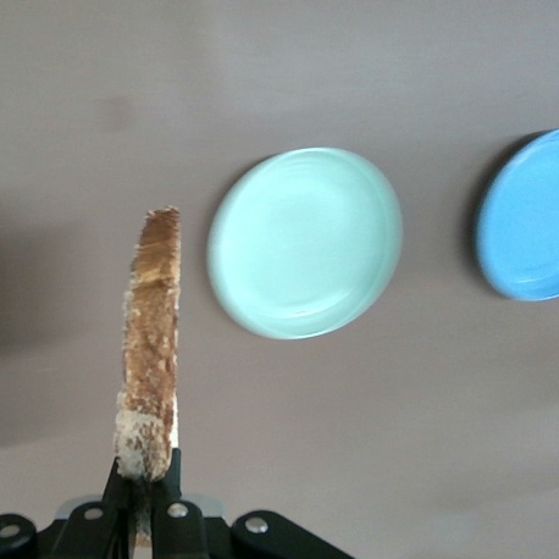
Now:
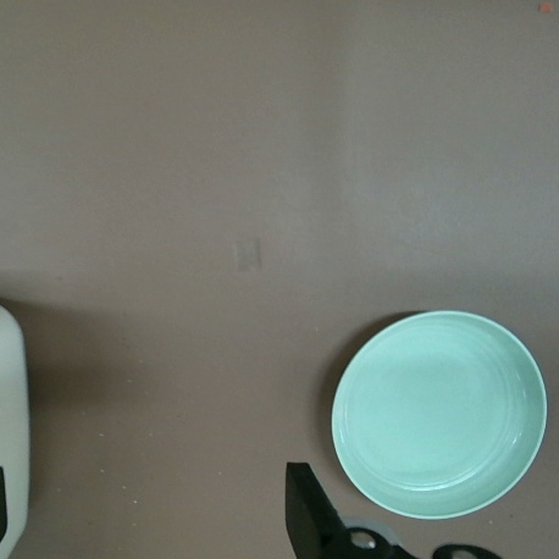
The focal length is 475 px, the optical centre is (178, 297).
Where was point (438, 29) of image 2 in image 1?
out of view
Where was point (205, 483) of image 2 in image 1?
[113, 343]
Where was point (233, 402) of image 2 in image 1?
[126, 263]
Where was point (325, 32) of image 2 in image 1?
out of view
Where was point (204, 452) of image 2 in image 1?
[107, 314]
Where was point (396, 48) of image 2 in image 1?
out of view
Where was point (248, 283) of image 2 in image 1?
[120, 143]
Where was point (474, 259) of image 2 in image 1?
[332, 92]
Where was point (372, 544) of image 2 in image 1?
on the gripper
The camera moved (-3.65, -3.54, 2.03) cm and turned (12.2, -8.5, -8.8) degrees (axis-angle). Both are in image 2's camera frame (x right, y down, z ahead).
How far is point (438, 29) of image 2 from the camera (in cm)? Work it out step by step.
Same point in image 1: out of view, so can't triangulate
Depth by eye ≈ 42.1 cm
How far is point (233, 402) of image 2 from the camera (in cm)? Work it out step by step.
Same point in image 1: (126, 263)
Lens distortion: small
With the camera's turn undone = (126, 263) rotated by (-12.2, 8.5, 8.8) degrees = (195, 362)
Disparity in y = 362 - 402 = -40 px
Pixels from centre = 362 - 297 = 65 px
Depth = (focal length · move down - pixels from centre · move ahead) / disparity = (475 · (-3.54) - 65 · 2.03) / (-40) = (-1681.5 - 131.95) / (-40) = -1813.45 / (-40) = 45.3 cm
